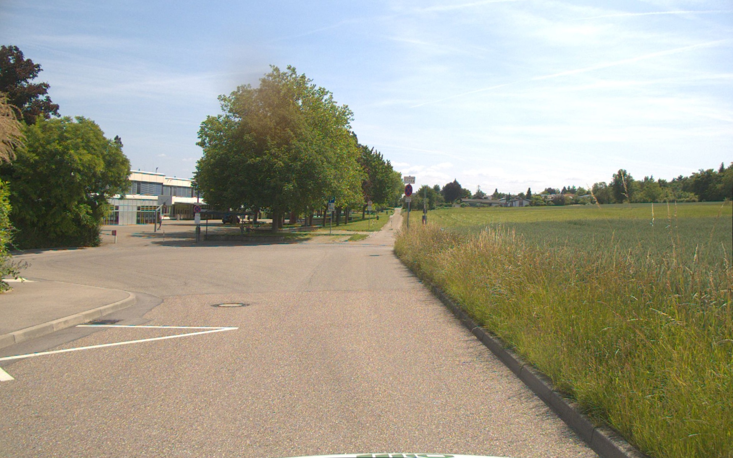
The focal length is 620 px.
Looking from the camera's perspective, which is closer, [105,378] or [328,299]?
[105,378]

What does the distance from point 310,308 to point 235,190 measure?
39.9m

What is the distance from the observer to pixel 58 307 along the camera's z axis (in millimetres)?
10532

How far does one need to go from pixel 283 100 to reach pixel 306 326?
2387 inches

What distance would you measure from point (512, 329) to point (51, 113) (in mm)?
50306

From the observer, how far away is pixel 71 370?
21.0 ft

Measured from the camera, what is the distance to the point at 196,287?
16.8 metres

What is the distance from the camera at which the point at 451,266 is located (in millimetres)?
12969

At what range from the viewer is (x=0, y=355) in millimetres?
7070

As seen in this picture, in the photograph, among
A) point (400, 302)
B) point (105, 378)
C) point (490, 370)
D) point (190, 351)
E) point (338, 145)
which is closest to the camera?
point (105, 378)

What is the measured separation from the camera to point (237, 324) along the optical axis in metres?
9.70

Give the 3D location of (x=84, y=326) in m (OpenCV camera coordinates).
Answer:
(-4.29, 1.44, 9.21)

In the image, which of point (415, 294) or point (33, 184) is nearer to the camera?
point (415, 294)

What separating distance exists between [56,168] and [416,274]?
32.0m

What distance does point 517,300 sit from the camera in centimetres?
729

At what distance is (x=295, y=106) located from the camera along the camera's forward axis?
205 ft

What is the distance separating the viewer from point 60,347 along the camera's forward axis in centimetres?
754

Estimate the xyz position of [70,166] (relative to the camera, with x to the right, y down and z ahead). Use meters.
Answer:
(-19.79, -3.69, 40.45)

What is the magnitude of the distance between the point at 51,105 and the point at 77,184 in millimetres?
9762

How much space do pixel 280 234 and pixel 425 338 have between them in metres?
46.5

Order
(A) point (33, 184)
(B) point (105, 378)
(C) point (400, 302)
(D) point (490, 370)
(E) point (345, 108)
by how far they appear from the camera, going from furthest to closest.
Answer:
(E) point (345, 108) → (A) point (33, 184) → (C) point (400, 302) → (D) point (490, 370) → (B) point (105, 378)

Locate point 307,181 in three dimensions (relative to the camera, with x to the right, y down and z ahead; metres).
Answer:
(-5.32, -3.38, 50.16)

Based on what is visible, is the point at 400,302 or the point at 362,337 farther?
the point at 400,302
